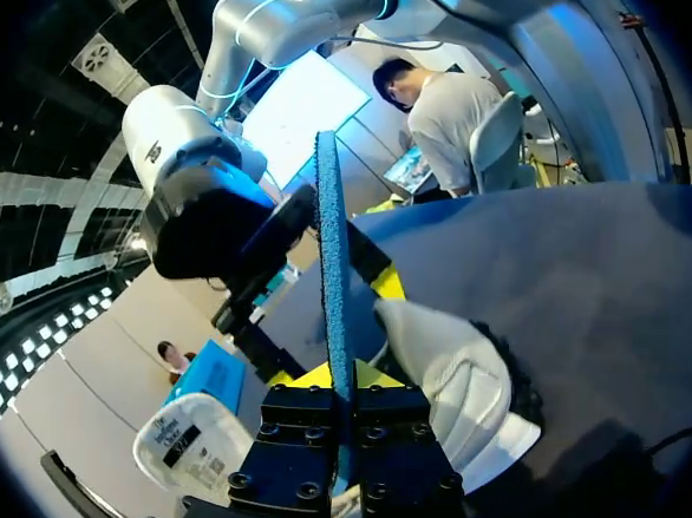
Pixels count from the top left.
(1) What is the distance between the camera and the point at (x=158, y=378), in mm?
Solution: It's about 1643mm away.
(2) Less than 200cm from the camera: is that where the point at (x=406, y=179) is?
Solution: Yes
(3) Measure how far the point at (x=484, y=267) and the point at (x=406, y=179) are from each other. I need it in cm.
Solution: Just about 123.5cm.
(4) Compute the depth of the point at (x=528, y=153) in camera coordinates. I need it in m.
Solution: 1.496m from the camera.
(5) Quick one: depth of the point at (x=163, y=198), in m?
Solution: Close to 0.097m.
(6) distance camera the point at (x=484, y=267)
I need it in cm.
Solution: That's 24.6cm.
